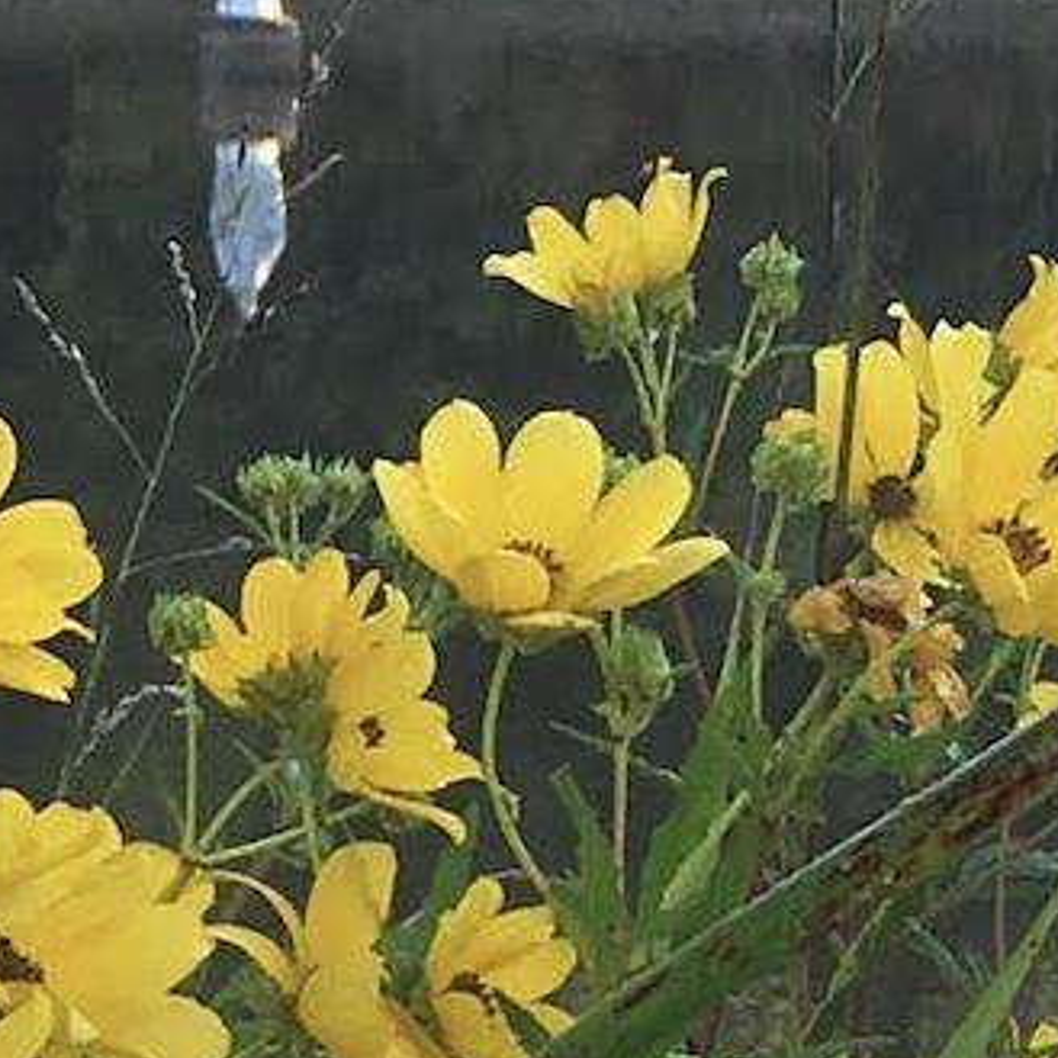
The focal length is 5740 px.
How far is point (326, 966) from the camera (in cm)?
83.7
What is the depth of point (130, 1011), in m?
0.831
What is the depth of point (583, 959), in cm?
84.1
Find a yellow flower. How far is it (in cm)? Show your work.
Location: (541, 519)
Opposite edges: (377, 477), (721, 557)
Apparent size = sqrt((721 - 377)^2 + (557 - 477)^2) = 353 px
Real size ≈ 5.2 cm
Distance = focal length * real size / apparent size = 5740 * 5.2 / 353 = 84.6 cm
